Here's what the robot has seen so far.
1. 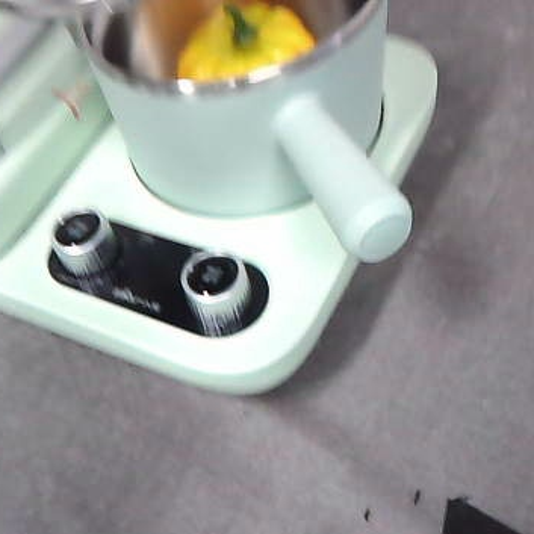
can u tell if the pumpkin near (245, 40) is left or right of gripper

Right.

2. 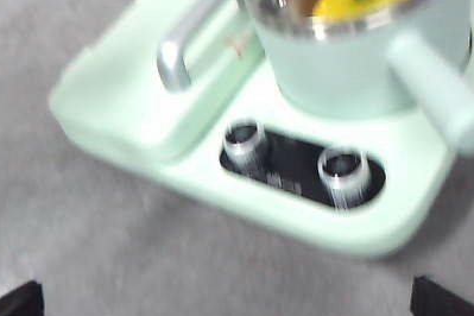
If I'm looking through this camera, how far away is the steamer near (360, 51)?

About 13.6 inches.

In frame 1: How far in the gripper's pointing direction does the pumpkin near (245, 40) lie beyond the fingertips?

About 11.3 inches.

